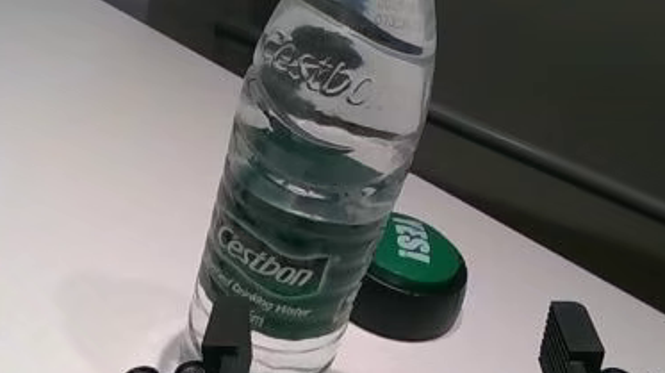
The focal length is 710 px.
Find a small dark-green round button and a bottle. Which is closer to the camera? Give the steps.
Small dark-green round button: at (409, 300), depth: about 37.8 cm
Bottle: at (330, 118), depth: about 21.3 cm
Depths: 21.3 < 37.8
Answer: bottle
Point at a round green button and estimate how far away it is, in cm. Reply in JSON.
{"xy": [416, 259], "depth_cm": 38.7}
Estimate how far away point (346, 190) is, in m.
0.227
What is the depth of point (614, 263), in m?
1.035
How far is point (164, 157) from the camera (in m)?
0.469
